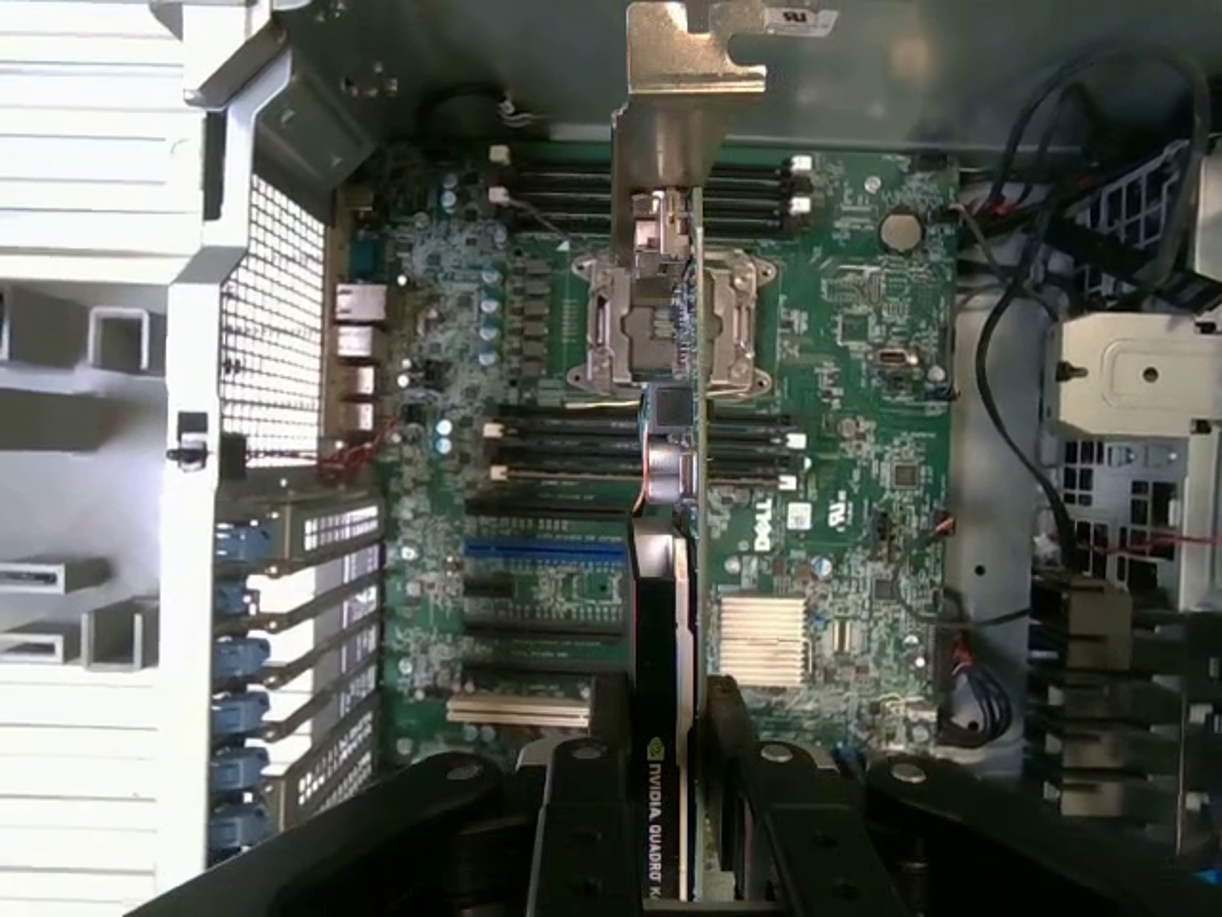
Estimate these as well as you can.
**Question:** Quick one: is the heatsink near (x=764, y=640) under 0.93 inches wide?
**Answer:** Nope.

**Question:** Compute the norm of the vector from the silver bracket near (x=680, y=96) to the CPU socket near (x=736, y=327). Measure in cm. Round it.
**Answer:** 24

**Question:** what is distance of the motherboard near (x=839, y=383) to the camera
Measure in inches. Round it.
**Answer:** 15

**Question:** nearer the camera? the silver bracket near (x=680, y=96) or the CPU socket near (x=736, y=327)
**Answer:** silver bracket

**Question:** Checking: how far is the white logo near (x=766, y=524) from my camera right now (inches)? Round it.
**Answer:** 15

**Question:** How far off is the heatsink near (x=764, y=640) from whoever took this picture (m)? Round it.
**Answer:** 0.38

